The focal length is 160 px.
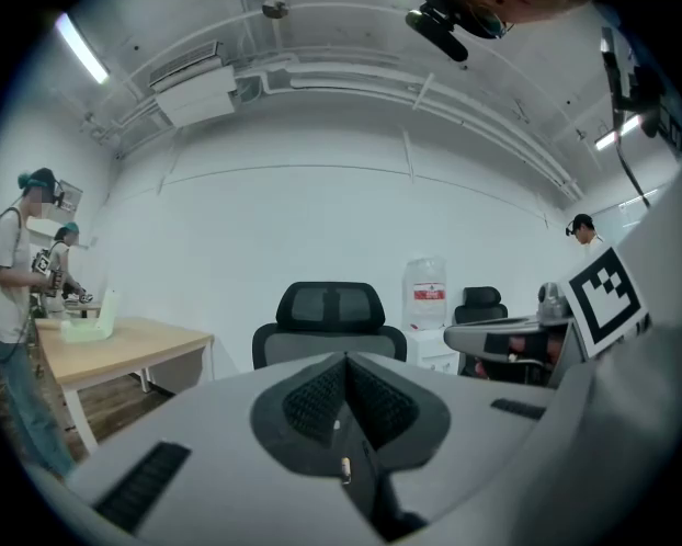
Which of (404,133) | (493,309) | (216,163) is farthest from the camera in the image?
(404,133)

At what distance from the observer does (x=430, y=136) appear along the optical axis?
134.5 cm

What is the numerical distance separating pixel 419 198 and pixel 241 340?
169.4cm

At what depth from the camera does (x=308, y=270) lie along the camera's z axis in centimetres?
107.2

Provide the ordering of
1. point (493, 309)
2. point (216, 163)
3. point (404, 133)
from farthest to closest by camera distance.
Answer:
point (404, 133) → point (216, 163) → point (493, 309)

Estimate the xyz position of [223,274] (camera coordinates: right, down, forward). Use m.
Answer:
(-0.828, 0.011, 1.027)

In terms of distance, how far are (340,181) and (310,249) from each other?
586 mm

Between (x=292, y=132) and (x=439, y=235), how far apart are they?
158.7 cm

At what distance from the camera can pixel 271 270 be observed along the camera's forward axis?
105.6cm

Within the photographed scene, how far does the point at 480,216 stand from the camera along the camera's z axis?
1237mm

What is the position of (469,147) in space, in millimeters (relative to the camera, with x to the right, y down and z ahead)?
(1538, -1516, 1393)

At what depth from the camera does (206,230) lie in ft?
3.47

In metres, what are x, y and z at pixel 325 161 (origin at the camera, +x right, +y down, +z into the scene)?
(-0.131, -0.906, 1.198)

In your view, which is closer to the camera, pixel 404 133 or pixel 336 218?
pixel 336 218

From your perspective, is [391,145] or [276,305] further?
[391,145]

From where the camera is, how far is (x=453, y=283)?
3.690 ft

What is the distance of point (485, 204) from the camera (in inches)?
49.84

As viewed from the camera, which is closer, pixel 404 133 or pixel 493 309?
pixel 493 309

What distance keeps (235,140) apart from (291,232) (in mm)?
1215

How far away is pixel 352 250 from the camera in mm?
1108

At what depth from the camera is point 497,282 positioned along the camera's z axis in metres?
1.16

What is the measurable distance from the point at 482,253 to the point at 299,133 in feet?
6.47

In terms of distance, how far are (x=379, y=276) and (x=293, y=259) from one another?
59.1 cm
